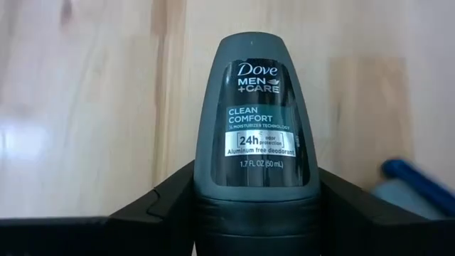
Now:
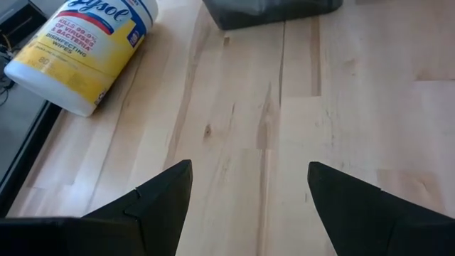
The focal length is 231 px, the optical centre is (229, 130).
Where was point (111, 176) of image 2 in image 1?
out of view
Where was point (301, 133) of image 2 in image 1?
[220, 6]
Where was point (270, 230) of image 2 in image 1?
[172, 158]
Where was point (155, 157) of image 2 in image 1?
out of view
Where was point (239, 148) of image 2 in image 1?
[123, 35]
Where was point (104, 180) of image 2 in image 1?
out of view
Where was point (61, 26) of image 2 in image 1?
out of view
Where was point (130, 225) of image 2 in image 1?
on the gripper
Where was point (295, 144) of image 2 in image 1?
[211, 24]
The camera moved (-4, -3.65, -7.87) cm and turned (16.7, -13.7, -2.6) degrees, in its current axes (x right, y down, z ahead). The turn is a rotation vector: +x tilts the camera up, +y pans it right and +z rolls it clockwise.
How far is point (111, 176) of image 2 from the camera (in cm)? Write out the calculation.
Same point in image 1: out of view, so can't triangulate
Depth by eye: about 28.7 cm
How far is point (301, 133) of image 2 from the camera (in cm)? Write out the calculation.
Same point in image 1: (220, 6)
Lens distortion: small
Corrected for the turn = (220, 6) rotated by (-16.7, 13.7, 2.6) degrees = (278, 82)
Disparity in y = 82 - 133 = -51 px
Pixels from centre = 82 - 130 = -48 px
Depth = (focal length * move down - pixels from centre * move ahead) / disparity = (231 * (-3.65) - (-48) * (-7.87)) / (-51) = (-843.15 - 377.76) / (-51) = -1220.91 / (-51) = 23.9 cm
